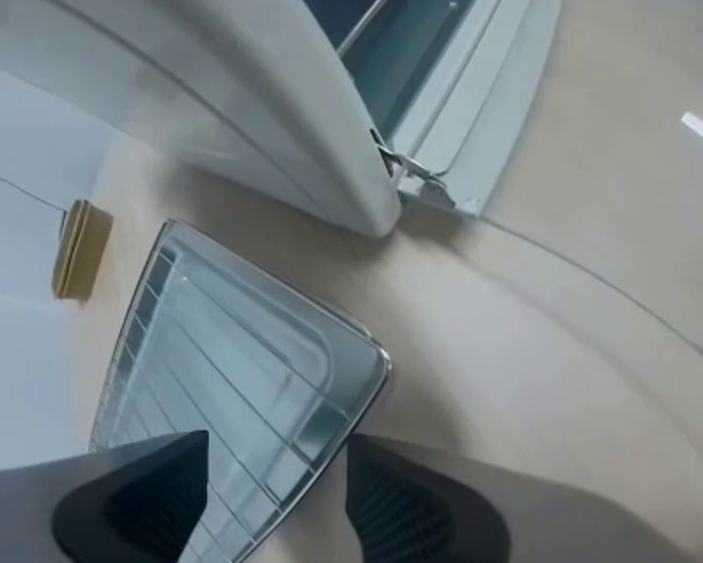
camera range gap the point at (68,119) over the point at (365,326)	23.5 inches
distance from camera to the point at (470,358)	4.6 inches
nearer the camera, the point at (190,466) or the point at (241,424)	the point at (190,466)
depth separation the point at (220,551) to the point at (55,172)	26.8 inches
